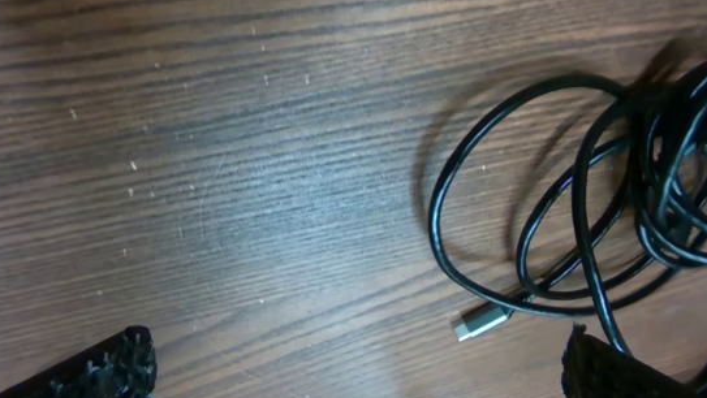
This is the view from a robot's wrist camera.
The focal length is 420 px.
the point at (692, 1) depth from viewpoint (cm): 14.5
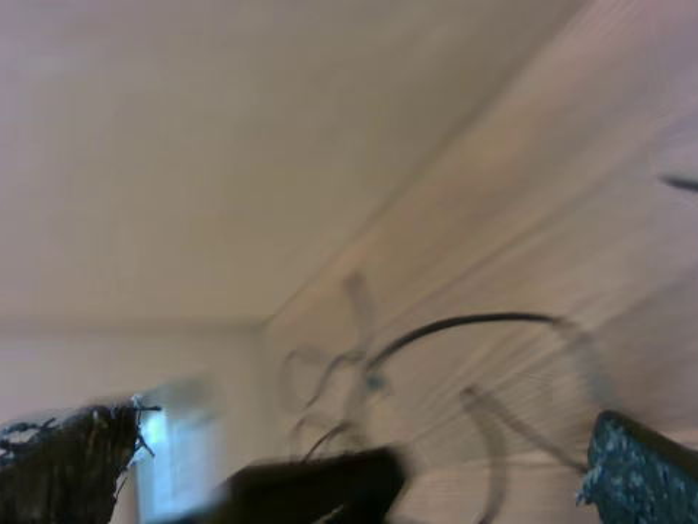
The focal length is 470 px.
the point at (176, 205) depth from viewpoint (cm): 65.9
